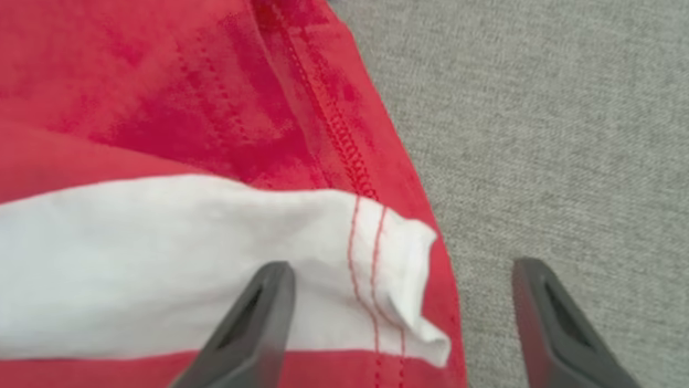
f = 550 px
Looking through the camera, point column 226, row 50 is about 4.6 inches away.
From the camera, point column 369, row 45 is more distant than point column 590, row 268 by 1.3 inches.
Checking point column 276, row 136 against point column 78, row 201, the farther from the camera turns out to be point column 276, row 136.
From where the picture was taken, point column 625, row 220 is about 5.2 inches away.
Looking through the camera, point column 369, row 191 is about 5.3 inches away.
The Euclidean distance from point column 625, row 220 to point column 369, row 191 measures 2.5 inches.
